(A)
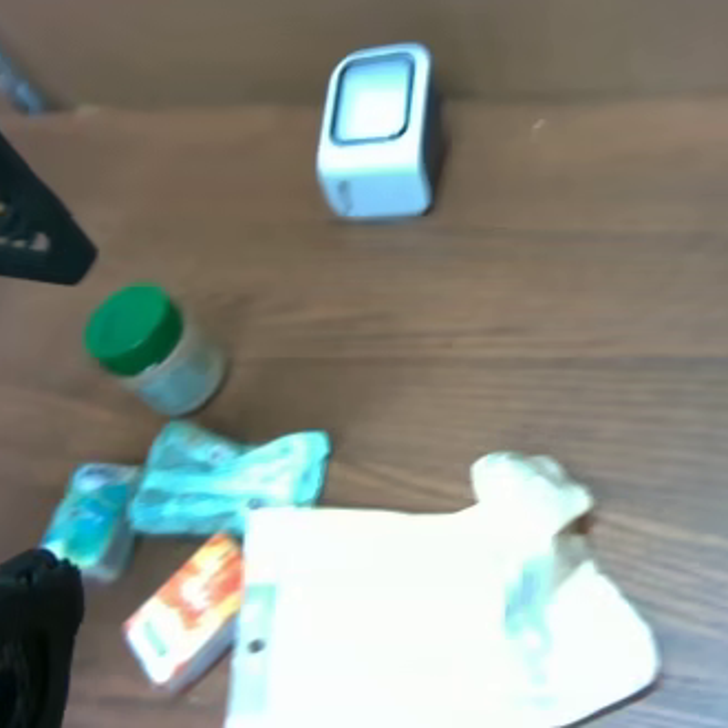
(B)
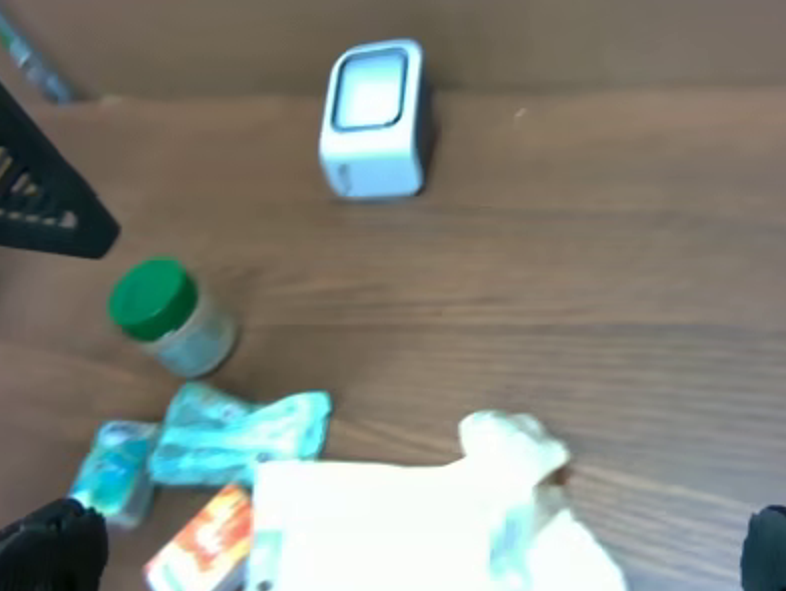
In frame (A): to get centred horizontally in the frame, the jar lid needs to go right.
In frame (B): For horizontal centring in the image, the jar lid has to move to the right.
